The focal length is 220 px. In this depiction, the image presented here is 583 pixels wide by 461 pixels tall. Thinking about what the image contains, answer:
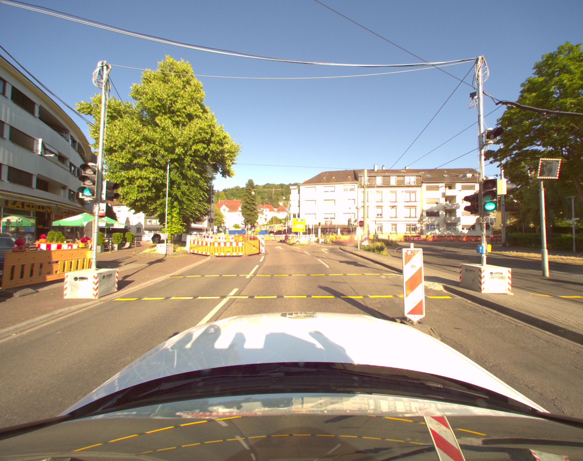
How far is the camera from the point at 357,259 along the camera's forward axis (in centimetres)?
1234

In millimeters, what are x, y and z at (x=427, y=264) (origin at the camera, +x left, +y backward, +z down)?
(-6828, -11294, 1799)

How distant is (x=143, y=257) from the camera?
1309 cm

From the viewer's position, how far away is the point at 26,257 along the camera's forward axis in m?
5.84

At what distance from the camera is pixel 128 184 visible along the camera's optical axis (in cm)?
1373

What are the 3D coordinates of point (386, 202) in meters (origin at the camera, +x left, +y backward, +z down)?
(-19.13, -46.12, -5.60)

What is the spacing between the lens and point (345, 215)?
155ft

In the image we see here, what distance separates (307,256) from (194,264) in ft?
22.7

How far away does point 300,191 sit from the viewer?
49314 millimetres

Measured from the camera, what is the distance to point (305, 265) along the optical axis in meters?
10.2

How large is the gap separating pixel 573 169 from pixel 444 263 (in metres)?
8.38

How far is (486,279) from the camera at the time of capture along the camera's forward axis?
5336 millimetres

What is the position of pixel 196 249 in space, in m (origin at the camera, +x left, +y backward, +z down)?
(8.46, -18.66, 1.69)

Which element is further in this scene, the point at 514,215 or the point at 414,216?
the point at 514,215

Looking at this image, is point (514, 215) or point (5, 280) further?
point (514, 215)

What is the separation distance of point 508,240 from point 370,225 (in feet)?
77.2

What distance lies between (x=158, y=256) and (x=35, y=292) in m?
8.01

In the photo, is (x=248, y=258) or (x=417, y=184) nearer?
(x=248, y=258)

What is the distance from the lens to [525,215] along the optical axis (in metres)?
25.2

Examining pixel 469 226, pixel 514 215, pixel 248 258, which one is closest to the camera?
pixel 248 258

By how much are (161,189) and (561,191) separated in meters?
24.8

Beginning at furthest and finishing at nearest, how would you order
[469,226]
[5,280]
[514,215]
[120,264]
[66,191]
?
[514,215] → [469,226] → [66,191] → [120,264] → [5,280]

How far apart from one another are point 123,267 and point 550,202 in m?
36.1
